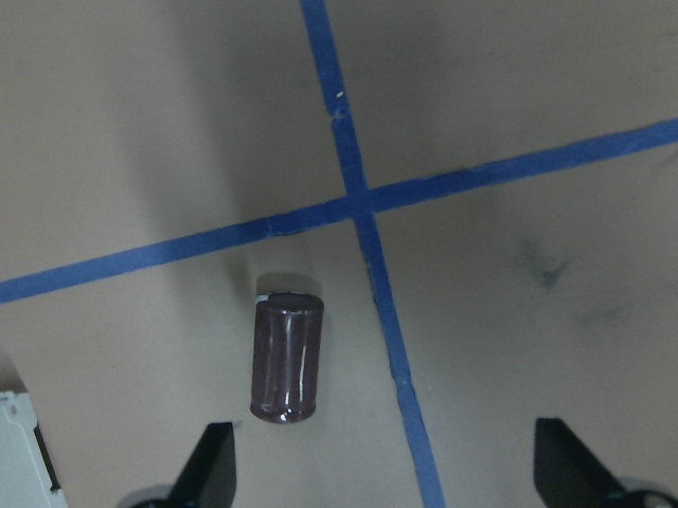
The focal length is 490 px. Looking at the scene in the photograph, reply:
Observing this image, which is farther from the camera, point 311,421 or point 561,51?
point 311,421

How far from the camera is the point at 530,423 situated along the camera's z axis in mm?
244

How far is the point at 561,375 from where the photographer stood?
0.787 feet

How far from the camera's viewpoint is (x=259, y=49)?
20.5 cm

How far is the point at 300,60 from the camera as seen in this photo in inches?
8.13

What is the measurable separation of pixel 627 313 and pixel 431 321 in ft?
0.31

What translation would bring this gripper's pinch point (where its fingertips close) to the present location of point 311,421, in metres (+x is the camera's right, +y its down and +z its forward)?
(-0.027, 0.024, 0.079)

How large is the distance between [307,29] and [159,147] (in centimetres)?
8.1

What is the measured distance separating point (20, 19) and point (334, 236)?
6.17 inches

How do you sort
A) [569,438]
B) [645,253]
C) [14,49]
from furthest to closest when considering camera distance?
[645,253] → [14,49] → [569,438]

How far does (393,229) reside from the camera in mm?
222

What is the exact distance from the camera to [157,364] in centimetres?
23.0

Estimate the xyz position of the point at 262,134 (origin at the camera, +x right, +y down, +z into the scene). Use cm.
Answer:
(-3.5, -5.1, 21.2)

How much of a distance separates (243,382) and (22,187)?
13.0 cm

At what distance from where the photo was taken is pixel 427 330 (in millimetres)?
232

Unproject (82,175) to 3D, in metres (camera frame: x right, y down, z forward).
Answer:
(-0.113, -0.034, 0.212)

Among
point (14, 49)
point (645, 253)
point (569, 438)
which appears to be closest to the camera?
point (569, 438)

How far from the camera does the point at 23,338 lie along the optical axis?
0.23 m

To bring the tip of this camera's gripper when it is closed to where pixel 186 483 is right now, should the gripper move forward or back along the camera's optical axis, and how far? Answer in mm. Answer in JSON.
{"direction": "back", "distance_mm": 47}

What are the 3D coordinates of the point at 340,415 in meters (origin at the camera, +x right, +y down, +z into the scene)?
(-0.002, 0.079, 0.239)

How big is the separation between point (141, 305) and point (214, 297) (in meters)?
0.03

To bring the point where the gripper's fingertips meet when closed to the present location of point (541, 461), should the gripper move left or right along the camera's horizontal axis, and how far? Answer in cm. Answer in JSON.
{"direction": "right", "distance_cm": 4.5}

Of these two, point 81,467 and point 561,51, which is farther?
point 81,467

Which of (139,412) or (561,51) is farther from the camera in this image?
(139,412)

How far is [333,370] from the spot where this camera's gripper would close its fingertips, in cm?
7.6

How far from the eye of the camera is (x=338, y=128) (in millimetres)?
212

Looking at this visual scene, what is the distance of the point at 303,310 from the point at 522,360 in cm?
11.2
